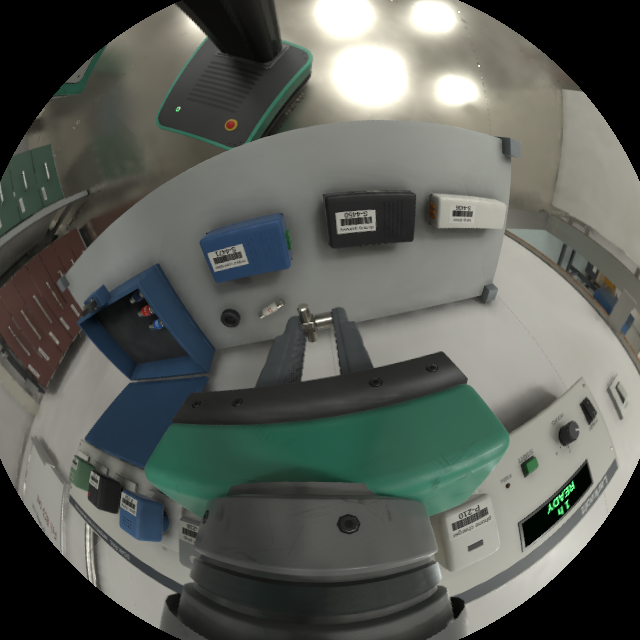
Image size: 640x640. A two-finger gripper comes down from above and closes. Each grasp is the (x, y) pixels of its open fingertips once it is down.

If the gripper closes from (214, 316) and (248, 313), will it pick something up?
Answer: Yes

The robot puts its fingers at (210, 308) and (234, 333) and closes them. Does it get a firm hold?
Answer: No

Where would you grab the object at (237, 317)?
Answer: [[217, 310], [246, 321]]

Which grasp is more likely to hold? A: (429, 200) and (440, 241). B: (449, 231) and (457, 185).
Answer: B

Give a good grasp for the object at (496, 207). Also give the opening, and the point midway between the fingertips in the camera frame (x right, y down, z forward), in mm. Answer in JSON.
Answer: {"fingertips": [[462, 229], [465, 188]], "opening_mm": 70, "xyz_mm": [225, -173, 242]}

